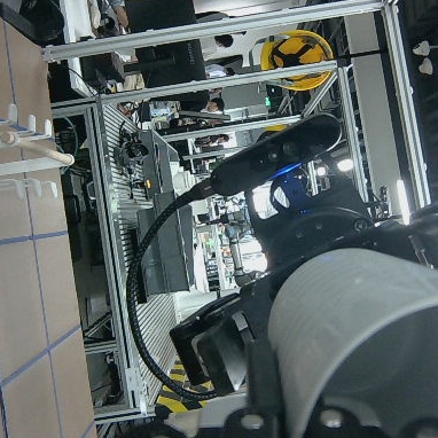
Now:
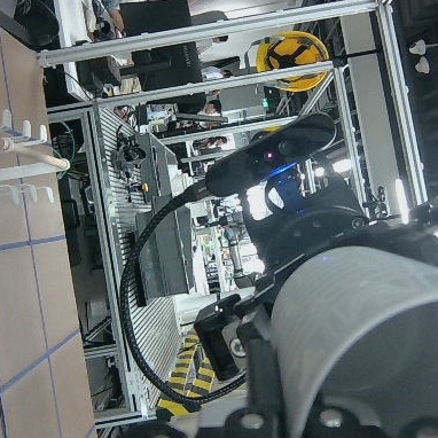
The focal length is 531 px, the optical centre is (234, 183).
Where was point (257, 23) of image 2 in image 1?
[261, 21]
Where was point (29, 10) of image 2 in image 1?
[34, 5]
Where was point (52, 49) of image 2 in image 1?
[56, 45]
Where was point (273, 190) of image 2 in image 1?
[279, 190]
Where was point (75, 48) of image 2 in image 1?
[79, 44]
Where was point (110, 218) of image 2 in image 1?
[112, 214]
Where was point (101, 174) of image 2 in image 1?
[103, 170]
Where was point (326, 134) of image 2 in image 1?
[332, 134]
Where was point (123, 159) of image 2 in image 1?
[125, 156]
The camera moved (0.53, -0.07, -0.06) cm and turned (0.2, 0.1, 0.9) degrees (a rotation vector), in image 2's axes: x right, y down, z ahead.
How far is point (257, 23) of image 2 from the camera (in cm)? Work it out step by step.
Same point in image 1: (261, 21)
Lens distortion: small
With the camera's turn undone = (261, 21) rotated by (-0.2, -0.1, -0.9) degrees = (258, 23)
Disparity in x = 258 - 257 = 1 px, too small to triangulate
Depth by eye ≈ 134.4 cm
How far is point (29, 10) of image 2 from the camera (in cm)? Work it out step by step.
Same point in image 1: (34, 5)
Lens distortion: small
With the camera's turn undone = (34, 5) rotated by (-0.2, -0.1, -0.9) degrees = (30, 10)
Disparity in x = 30 - 29 = 1 px, too small to triangulate
Depth by eye ≈ 131.9 cm
